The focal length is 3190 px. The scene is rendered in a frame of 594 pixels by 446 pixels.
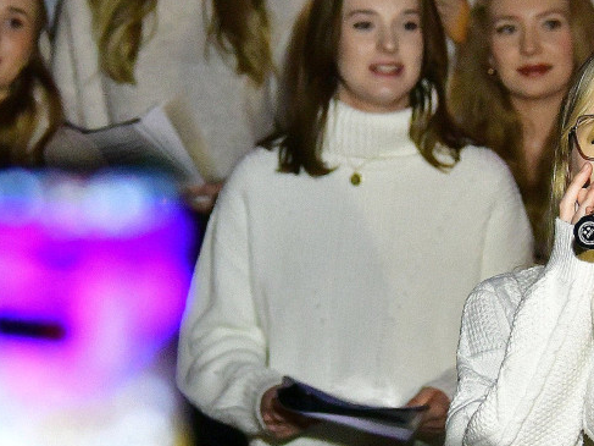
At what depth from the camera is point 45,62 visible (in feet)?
23.1

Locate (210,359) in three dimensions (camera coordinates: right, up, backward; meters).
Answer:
(-0.15, -0.23, -5.44)

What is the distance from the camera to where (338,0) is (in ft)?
19.1

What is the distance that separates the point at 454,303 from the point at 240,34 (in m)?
1.44

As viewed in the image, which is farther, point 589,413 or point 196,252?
point 196,252

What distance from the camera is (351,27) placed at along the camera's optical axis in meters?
5.76

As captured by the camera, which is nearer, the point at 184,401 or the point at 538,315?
the point at 538,315

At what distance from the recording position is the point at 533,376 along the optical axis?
323 centimetres

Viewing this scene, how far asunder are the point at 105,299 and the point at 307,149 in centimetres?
96

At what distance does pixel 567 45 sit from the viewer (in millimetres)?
6265

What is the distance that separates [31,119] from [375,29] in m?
0.89

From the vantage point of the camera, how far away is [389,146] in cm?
575

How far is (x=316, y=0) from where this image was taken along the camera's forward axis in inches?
232

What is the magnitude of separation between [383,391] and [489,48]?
3.72ft

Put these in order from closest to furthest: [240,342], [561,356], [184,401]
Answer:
[561,356] < [240,342] < [184,401]

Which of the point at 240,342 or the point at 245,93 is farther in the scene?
the point at 245,93

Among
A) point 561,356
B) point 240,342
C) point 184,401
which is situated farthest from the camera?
point 184,401

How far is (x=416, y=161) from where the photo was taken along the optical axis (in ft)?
18.9

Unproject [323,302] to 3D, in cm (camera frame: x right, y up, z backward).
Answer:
(5, -14, -555)

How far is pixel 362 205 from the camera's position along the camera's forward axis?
5.67m

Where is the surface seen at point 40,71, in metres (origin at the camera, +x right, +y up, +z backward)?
(-0.51, 0.30, -6.43)

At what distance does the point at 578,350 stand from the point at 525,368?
0.19 ft

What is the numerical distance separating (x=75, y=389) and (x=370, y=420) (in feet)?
6.14
